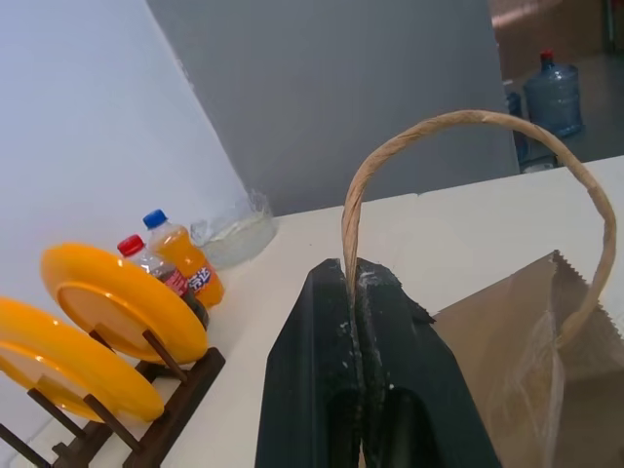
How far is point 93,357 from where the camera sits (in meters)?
0.287

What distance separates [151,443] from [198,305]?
178 mm

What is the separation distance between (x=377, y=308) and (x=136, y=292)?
0.311 meters

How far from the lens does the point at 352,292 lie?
0.249 ft

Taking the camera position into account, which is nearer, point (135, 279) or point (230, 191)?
point (135, 279)

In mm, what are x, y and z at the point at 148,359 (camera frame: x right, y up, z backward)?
(-179, -133, -417)

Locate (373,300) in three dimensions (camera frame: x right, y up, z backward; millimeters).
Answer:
(11, -12, -72)

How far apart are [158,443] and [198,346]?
0.300 ft

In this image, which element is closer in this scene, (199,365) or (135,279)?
(135,279)

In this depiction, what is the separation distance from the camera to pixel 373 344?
6.3 cm

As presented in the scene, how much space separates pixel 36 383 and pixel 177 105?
534 mm

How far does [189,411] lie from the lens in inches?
15.02

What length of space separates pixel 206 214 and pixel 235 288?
0.233m

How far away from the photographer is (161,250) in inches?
19.53

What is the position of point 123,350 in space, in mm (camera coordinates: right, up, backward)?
(-213, -127, -428)

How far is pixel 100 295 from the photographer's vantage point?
34.1 centimetres

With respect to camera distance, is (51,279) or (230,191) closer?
(51,279)

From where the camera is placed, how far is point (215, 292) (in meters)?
0.548

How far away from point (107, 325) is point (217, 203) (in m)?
0.415

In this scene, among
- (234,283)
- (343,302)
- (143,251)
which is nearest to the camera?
(343,302)

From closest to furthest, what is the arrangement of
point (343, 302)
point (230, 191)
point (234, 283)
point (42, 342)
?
1. point (343, 302)
2. point (42, 342)
3. point (234, 283)
4. point (230, 191)

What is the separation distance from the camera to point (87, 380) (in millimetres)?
295

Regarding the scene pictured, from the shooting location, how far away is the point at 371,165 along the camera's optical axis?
0.094m
